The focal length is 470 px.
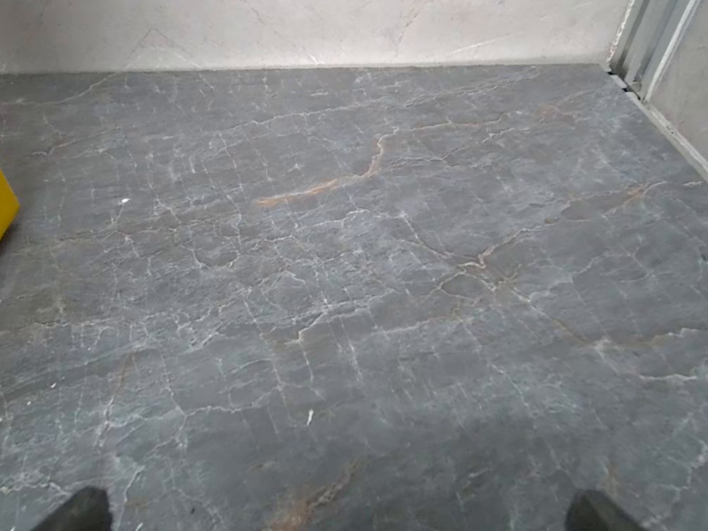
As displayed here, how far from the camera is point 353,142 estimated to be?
1.075 ft

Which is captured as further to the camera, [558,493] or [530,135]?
[530,135]

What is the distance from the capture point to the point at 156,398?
0.664ft

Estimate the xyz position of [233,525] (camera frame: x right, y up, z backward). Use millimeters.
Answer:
(-43, -86, -173)

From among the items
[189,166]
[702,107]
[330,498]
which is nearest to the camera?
[330,498]

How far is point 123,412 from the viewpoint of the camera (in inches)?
7.81

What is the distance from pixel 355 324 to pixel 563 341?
9.9 cm

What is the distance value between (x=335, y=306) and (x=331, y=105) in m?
0.18

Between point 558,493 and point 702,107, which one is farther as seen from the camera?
point 702,107

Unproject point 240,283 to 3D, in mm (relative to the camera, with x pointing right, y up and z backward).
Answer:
(-59, -8, -244)

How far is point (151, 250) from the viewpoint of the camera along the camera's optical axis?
0.843 ft

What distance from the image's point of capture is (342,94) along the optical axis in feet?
1.22

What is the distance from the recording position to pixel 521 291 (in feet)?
0.81

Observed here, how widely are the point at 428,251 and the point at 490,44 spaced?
0.26 meters

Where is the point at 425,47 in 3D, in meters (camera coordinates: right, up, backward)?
(0.066, 0.188, -0.426)

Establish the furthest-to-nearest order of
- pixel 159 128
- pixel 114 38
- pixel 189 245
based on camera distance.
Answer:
pixel 114 38 → pixel 159 128 → pixel 189 245

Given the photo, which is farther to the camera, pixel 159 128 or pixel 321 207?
pixel 159 128

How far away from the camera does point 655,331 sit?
23.2 cm

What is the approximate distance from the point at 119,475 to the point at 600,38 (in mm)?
492

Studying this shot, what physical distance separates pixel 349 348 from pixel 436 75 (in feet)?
0.88

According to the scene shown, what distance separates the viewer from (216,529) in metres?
0.17

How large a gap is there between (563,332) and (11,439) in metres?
0.24

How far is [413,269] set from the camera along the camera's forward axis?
253 mm
